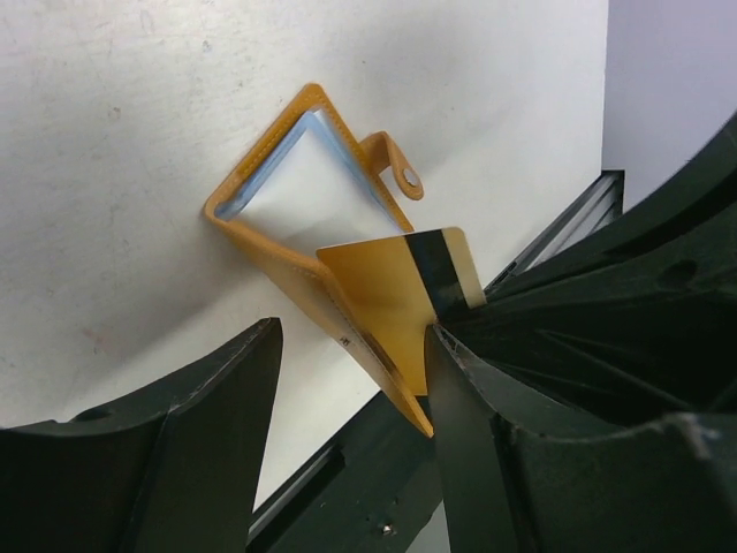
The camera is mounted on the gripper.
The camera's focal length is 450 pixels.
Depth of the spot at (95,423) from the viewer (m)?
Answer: 0.067 metres or so.
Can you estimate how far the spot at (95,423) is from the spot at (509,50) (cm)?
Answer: The distance is about 34.3 centimetres.
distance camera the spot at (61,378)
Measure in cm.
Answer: About 15.2 centimetres from the camera.
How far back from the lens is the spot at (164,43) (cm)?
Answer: 15.5 centimetres or so.
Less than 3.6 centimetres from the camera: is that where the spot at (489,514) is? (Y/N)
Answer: N
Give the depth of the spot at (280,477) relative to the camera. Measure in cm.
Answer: Around 23.8 centimetres.
